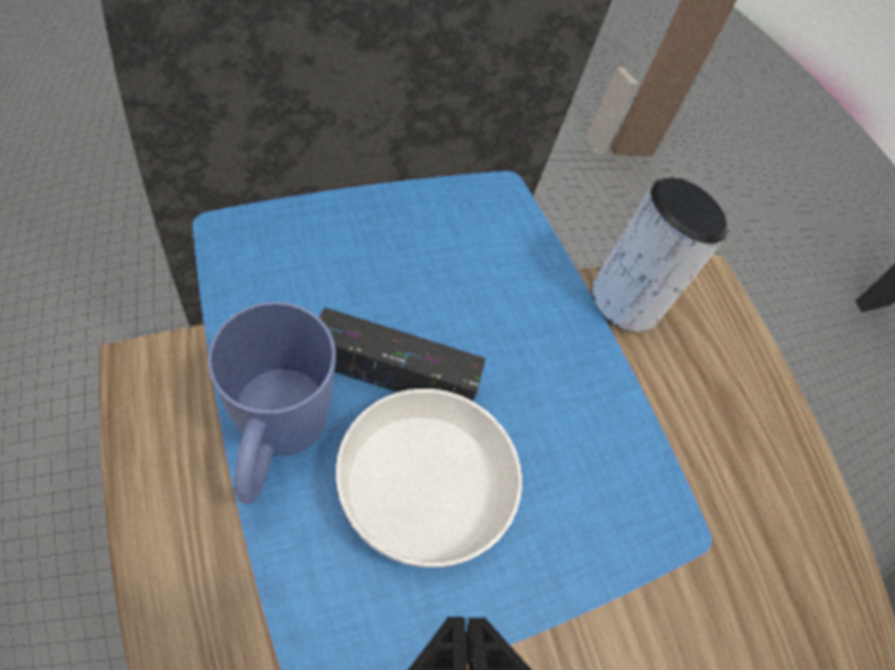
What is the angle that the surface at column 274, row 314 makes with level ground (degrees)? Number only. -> 88
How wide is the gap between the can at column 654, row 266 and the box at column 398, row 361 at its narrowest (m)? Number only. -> 0.133
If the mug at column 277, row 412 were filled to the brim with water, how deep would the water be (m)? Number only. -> 0.069
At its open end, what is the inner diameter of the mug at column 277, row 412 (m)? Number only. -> 0.068
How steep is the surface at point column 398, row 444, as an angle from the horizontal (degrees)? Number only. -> 0
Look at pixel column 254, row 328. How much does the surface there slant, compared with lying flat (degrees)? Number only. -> 87
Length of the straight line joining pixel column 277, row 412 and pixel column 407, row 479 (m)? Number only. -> 0.106
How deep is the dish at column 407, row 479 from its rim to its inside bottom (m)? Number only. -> 0.026
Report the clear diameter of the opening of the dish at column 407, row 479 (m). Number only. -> 0.109
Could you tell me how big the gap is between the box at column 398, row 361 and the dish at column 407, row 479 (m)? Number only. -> 0.004
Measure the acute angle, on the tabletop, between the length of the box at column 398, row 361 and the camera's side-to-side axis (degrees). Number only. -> 14
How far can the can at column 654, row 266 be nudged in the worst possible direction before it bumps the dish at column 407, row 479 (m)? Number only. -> 0.155
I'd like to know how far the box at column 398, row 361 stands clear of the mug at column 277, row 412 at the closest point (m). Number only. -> 0.008
